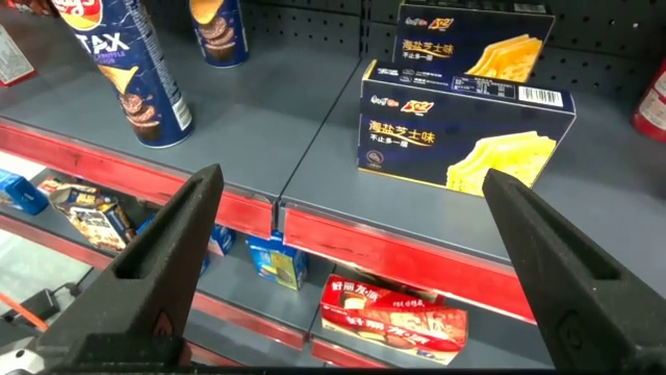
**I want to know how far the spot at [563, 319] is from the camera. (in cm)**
Approximately 8.0cm.

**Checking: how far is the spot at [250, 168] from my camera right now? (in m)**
It's roughly 0.374m from the lens.

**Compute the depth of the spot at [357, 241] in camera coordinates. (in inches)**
The depth is 13.0in.

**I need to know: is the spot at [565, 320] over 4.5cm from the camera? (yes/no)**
yes

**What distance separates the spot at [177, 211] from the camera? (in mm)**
Its depth is about 97mm.

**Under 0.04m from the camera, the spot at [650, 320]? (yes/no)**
no

